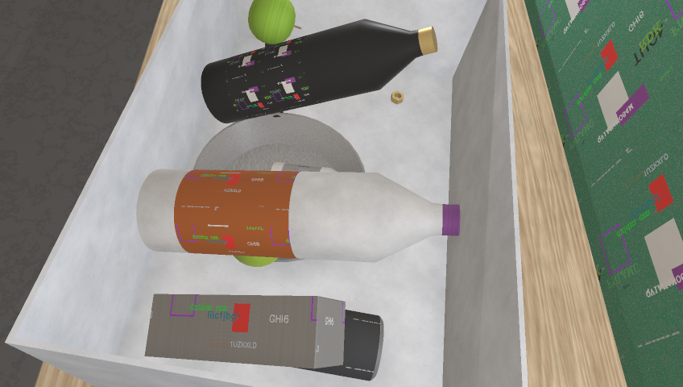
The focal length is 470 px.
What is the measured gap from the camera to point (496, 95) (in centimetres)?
58.4

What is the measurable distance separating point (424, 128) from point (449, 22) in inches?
6.77

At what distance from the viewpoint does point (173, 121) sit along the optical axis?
600mm

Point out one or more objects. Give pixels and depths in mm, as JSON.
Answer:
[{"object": "bottle", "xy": [286, 214], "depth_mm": 438}, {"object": "box", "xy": [248, 329], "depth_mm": 459}]

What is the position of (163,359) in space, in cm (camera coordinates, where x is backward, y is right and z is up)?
(-55.9, -20.9, -19.5)

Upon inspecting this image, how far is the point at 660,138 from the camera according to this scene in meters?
0.70

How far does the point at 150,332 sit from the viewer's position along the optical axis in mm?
500

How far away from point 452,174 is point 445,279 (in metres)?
0.17

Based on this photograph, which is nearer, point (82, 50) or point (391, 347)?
point (391, 347)

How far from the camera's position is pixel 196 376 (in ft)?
1.16

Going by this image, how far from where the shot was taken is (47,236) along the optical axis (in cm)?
130.7

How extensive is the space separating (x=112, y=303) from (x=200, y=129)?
0.980 ft

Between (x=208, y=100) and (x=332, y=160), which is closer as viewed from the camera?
(x=208, y=100)

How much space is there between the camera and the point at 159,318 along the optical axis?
0.50 m

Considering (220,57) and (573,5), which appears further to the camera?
(573,5)

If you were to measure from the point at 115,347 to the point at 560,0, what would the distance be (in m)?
1.05

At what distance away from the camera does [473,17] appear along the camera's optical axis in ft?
2.44

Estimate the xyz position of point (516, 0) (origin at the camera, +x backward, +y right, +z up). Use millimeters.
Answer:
(-1001, 370, 407)
